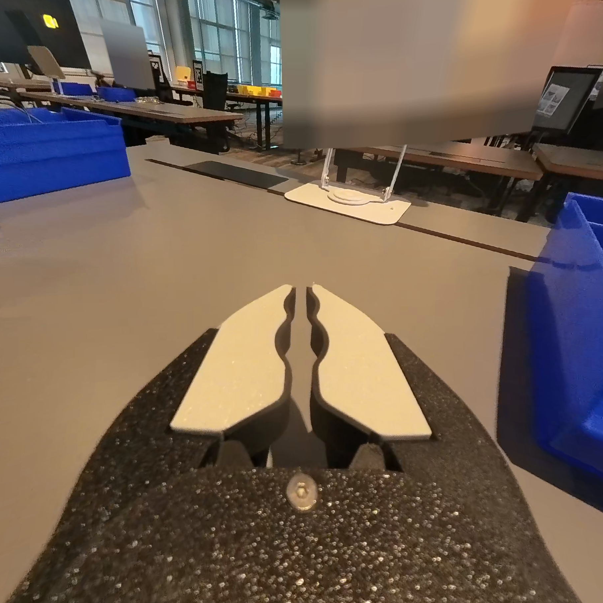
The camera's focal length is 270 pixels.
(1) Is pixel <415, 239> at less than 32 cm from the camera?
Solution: No
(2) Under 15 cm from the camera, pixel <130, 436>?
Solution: Yes
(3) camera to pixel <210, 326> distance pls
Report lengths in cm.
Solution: It's roughly 24.8 cm from the lens.
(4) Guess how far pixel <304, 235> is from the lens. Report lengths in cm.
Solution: It's roughly 41.1 cm from the lens.
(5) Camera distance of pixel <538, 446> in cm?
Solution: Estimated at 17.9 cm.
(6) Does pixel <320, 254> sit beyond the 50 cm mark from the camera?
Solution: No
